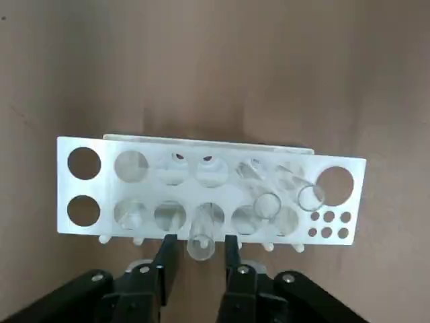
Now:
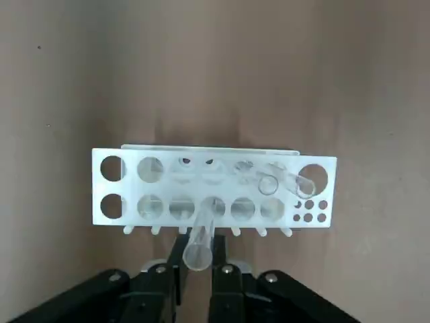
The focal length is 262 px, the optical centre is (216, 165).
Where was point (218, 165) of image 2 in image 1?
[218, 163]
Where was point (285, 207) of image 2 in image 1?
[300, 219]
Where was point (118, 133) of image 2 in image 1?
[100, 121]
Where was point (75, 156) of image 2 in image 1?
[48, 147]
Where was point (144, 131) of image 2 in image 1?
[131, 120]
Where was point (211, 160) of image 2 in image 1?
[209, 157]
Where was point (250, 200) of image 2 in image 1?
[256, 209]
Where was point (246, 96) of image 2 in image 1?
[253, 83]
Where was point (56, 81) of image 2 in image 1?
[25, 56]
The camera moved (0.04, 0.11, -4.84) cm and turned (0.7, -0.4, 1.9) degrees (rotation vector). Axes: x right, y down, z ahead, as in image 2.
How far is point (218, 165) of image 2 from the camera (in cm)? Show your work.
In image 1: (218, 163)
Lens distortion: small
Corrected for the turn = (218, 163) rotated by (-0.7, 0.4, -1.9) degrees = (220, 166)
Disparity in x = 220 - 218 = 2 px, too small to triangulate
Estimated depth ~ 23.4 cm
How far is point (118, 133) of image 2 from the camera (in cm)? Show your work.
In image 1: (100, 121)
Lens distortion: small
Corrected for the turn = (100, 121) rotated by (-0.7, 0.4, -1.9) degrees = (101, 128)
Disparity in x = 101 - 118 = -17 px
Pixels from centre = 101 - 216 = -115 px
Depth = (focal length * move right - pixels from centre * move ahead) / disparity = (262 * 0.04 - (-115) * (-4.84)) / (-17) = (10.48 - 556.6) / (-17) = -546.12 / (-17) = 32.1 cm
